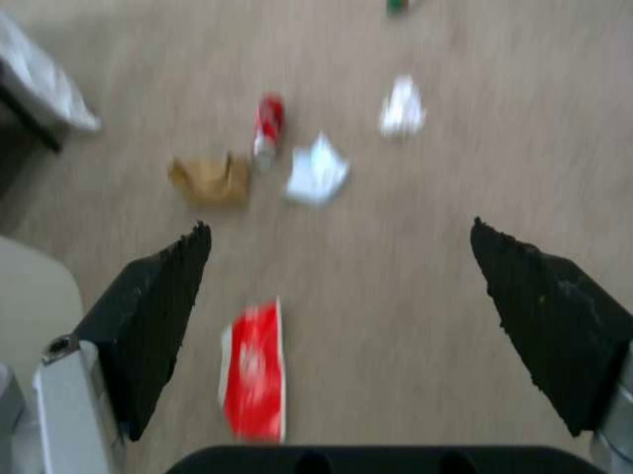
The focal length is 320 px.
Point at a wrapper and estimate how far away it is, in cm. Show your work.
Position in the image: (254, 372)
Edges: (221, 371), (283, 370)
Apparent span = √((283 - 221)² + (371 - 370)²) = 62 px
Real span ≈ 9.5 cm
Distance = focal length · real span / apparent span = 320 · 9.5 / 62 = 49.0 cm
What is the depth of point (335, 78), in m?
0.766
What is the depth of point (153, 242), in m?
0.696
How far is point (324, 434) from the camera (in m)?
0.465
